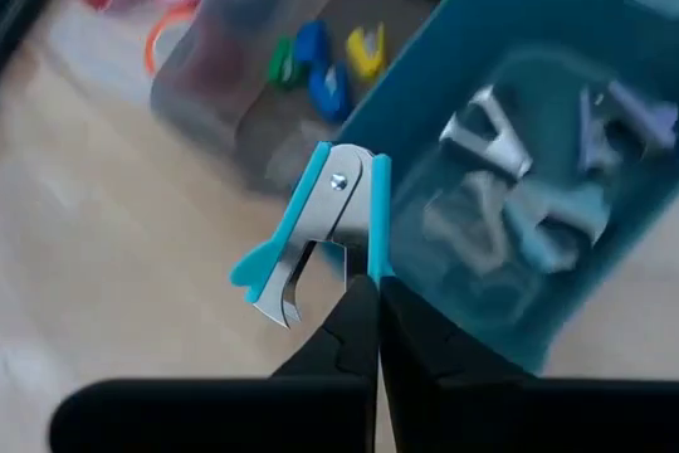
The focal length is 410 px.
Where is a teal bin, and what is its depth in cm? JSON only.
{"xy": [538, 48], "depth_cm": 25.7}
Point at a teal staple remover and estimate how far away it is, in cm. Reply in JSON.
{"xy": [337, 209], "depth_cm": 13.0}
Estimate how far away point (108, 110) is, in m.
0.411
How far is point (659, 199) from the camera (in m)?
0.190
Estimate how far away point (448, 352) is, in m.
0.066
